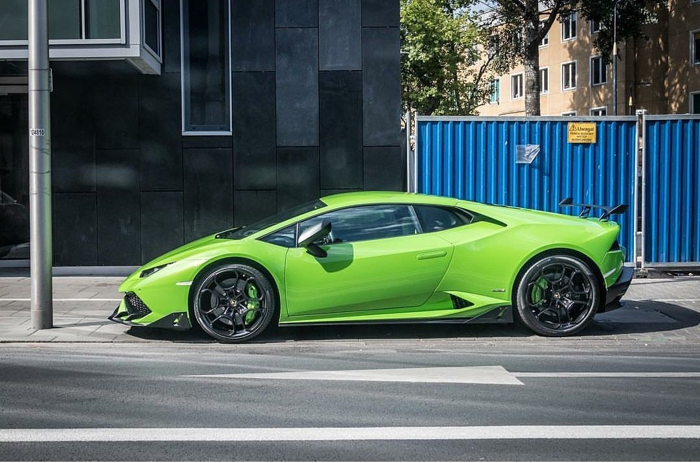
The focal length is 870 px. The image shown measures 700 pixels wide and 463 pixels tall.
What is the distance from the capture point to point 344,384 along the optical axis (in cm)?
586

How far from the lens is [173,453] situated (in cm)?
422

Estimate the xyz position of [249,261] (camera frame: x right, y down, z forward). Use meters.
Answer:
(-0.86, 0.25, 7.40)

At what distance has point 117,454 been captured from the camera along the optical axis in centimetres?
421

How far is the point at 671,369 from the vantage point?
6383 mm

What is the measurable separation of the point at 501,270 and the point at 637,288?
4188mm

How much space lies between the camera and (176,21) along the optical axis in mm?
13406

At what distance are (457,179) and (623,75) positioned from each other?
41183 mm

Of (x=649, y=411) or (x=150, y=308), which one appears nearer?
(x=649, y=411)

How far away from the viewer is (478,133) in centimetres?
1237

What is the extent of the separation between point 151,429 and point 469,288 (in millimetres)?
3600

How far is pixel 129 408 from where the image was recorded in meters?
5.19

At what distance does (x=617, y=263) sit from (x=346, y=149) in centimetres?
629

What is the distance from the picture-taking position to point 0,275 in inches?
520

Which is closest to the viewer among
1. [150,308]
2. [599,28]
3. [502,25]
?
[150,308]

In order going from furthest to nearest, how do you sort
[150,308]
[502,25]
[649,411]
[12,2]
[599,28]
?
1. [599,28]
2. [502,25]
3. [12,2]
4. [150,308]
5. [649,411]

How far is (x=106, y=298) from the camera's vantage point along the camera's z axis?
34.6ft

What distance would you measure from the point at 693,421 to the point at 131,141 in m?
10.3

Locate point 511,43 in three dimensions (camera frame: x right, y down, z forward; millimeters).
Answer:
(7365, -8546, 39625)

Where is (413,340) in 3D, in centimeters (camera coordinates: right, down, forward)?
(56, 96, 770)

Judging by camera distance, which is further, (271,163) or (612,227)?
(271,163)

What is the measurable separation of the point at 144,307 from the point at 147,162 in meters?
6.31

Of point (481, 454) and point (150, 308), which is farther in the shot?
point (150, 308)
